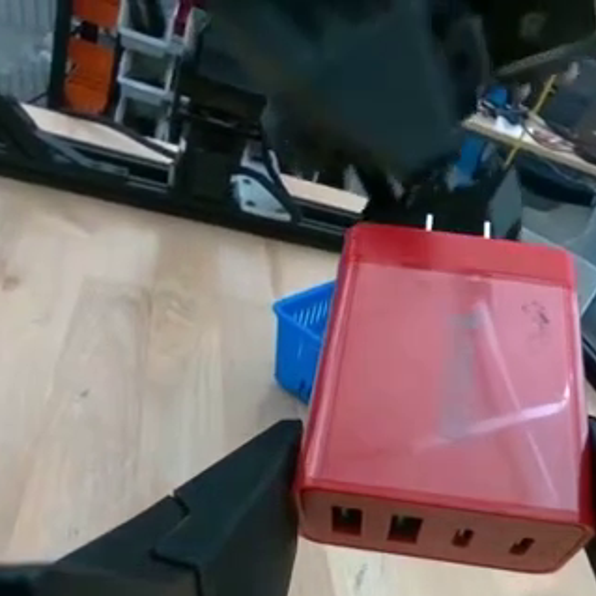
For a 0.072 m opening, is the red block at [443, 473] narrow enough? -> yes
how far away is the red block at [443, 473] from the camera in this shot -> The red block at [443, 473] sits about 9.1 cm away.
